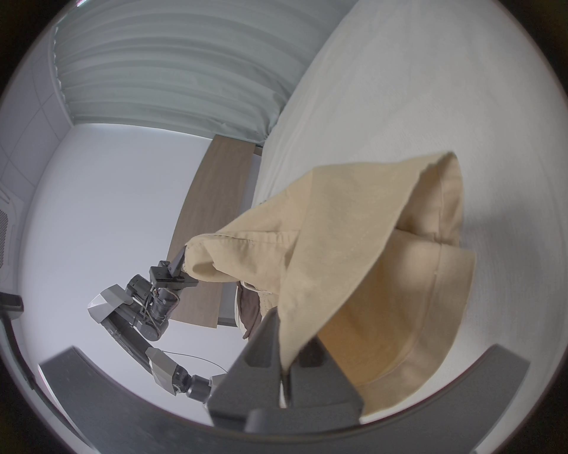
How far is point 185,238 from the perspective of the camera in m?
0.898

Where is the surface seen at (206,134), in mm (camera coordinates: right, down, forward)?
(-700, -850, 1178)

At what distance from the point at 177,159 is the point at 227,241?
131.7 cm

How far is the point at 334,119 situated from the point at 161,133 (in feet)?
5.348

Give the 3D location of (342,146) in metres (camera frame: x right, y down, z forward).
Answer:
(0.105, -0.145, 0.244)

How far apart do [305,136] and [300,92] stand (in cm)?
50.7

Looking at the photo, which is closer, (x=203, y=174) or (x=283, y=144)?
(x=283, y=144)

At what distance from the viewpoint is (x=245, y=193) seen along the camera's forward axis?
114.5 centimetres

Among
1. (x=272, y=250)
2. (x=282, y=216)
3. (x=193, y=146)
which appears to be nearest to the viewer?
(x=272, y=250)

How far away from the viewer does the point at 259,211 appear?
271 millimetres

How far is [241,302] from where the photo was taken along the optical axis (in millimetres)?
578

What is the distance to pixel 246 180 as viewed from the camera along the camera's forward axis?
3.860 feet

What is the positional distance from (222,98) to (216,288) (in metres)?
1.350

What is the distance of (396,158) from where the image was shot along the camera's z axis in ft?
0.468

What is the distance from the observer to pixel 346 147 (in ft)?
0.764

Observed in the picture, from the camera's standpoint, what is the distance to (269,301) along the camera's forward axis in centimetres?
35.4

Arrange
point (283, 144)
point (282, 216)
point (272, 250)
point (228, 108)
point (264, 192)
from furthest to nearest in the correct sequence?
point (228, 108) → point (264, 192) → point (283, 144) → point (282, 216) → point (272, 250)

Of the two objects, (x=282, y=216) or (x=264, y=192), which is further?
(x=264, y=192)

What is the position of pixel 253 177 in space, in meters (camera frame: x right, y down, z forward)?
(-0.251, -0.408, 1.211)

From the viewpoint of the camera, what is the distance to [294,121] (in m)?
0.589

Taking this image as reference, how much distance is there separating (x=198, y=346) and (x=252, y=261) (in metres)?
0.992

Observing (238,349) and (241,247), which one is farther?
(238,349)

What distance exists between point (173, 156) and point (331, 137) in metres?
1.375
